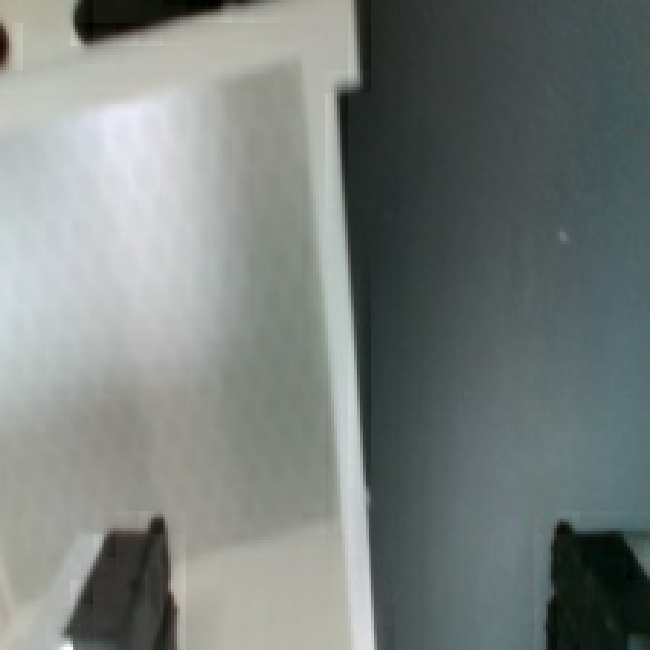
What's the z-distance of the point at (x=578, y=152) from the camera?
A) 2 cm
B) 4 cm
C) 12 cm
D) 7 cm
C
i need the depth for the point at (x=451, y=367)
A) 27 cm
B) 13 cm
B
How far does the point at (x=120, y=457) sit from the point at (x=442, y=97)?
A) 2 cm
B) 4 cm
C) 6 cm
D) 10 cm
D
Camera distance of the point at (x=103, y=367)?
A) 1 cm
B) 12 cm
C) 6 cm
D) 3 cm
B
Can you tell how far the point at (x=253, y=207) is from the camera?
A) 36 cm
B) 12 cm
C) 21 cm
B
